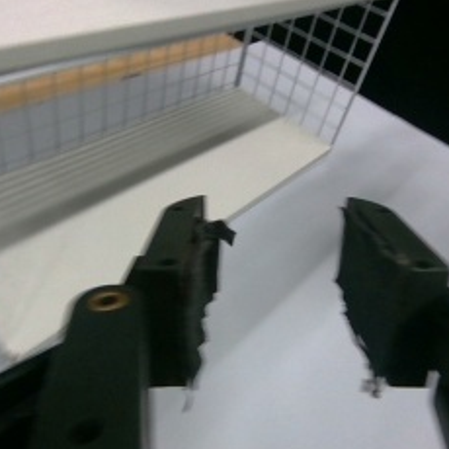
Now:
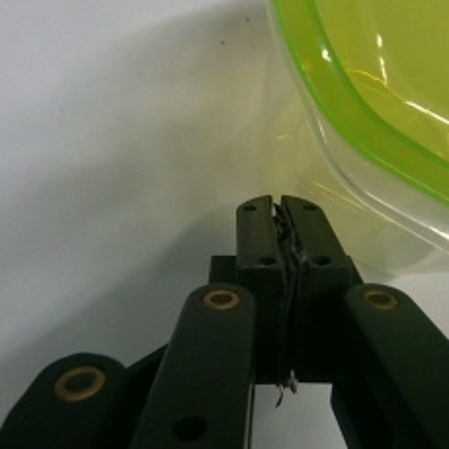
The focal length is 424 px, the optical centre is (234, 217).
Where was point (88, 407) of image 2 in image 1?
on the gripper
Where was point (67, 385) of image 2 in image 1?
on the gripper
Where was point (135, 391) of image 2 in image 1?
on the gripper
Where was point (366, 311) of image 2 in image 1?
on the gripper
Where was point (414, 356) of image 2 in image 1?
on the gripper
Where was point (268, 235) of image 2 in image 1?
on the gripper
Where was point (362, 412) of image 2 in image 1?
on the gripper
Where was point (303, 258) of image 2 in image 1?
on the gripper
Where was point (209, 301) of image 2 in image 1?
on the gripper
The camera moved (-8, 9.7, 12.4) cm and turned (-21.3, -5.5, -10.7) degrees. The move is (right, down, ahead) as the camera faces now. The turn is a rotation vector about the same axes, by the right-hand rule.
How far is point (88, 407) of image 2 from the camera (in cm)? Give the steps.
In image 1: it moves with the camera, so can't triangulate
Depth ≈ 5.3 cm
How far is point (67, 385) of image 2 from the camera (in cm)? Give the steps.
In image 1: it moves with the camera, so can't triangulate
Depth ≈ 5.7 cm
